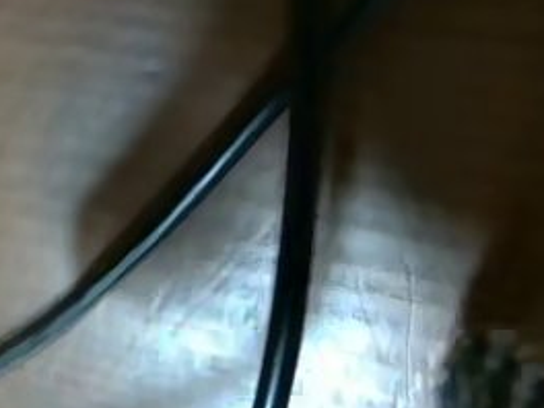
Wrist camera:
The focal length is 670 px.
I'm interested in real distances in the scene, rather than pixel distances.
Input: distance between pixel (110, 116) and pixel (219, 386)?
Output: 50mm
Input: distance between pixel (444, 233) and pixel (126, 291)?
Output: 52mm
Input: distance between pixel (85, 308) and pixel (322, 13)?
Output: 65mm
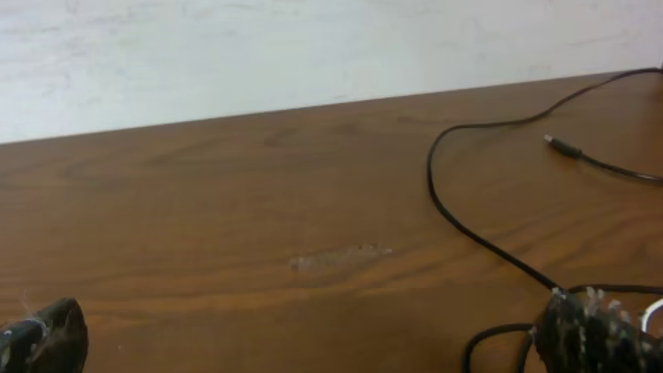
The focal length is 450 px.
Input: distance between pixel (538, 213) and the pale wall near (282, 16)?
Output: 363mm
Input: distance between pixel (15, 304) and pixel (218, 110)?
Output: 338mm
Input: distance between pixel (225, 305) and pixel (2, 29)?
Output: 445mm
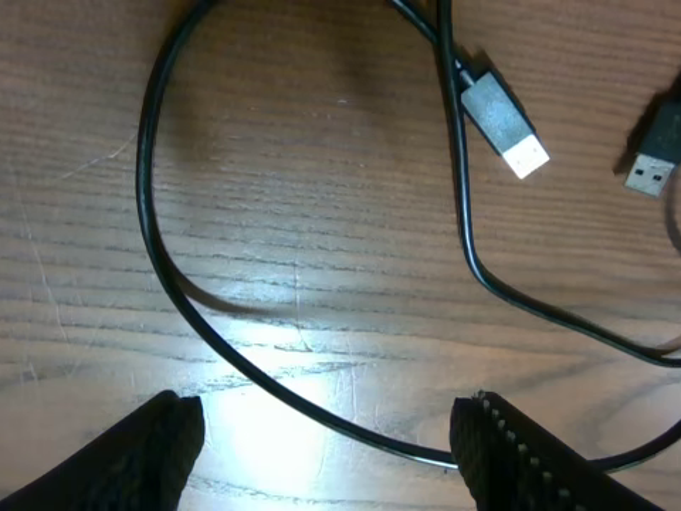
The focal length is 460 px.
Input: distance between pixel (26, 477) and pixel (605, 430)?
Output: 255mm
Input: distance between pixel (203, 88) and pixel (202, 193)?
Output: 33mm
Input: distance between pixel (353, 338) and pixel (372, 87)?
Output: 92mm
